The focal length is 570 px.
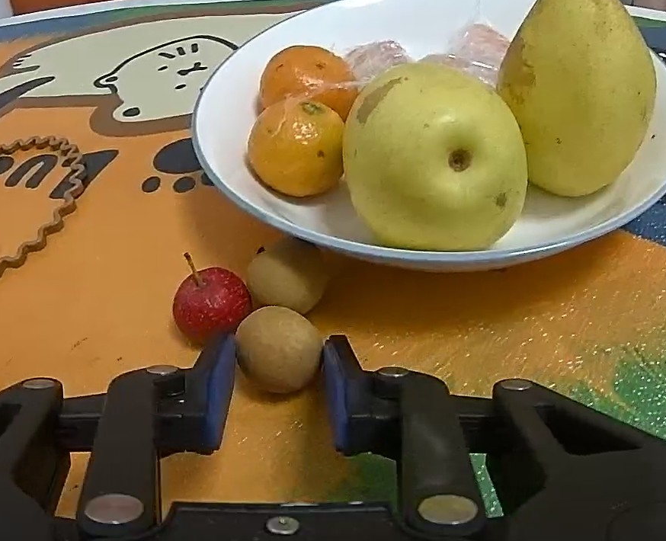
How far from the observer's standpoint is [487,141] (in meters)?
0.151

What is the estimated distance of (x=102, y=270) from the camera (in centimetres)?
22.4

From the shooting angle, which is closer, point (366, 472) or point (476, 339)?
point (366, 472)

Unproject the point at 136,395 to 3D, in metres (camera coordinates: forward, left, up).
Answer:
(0.088, 0.032, -0.021)

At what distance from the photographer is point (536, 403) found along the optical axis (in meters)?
0.089

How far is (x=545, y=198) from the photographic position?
20.8 centimetres

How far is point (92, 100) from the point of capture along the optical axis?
33.5 centimetres

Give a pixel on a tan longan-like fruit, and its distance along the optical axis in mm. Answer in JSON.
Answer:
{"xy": [278, 348], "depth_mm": 147}

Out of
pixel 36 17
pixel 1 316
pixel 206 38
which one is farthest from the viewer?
pixel 36 17

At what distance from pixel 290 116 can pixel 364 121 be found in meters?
0.051

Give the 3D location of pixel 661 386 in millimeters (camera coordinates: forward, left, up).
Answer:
(157, -105, -39)

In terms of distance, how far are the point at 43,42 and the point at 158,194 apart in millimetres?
315

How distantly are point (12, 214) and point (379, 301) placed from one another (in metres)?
0.196

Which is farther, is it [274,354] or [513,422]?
[274,354]

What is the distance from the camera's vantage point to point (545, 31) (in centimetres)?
16.2

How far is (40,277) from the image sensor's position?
0.740 ft

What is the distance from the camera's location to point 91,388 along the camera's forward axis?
0.604 feet

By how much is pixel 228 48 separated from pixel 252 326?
0.269m
